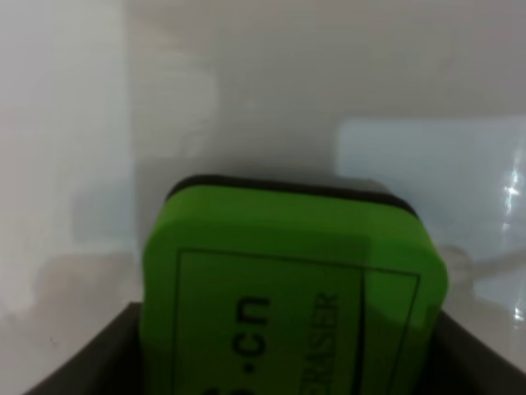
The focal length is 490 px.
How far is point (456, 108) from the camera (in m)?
0.121
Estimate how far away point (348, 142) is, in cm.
12.3
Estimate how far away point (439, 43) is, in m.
0.116
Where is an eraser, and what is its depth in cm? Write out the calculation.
Location: (288, 304)
Edge pixels: (144, 285), (447, 285)
Size in the image = 447 - 144 = 303 px
Physical size ~ 5.8 cm
Depth = focal length * physical size / size in the image = 490 * 5.8 / 303 = 9.4 cm
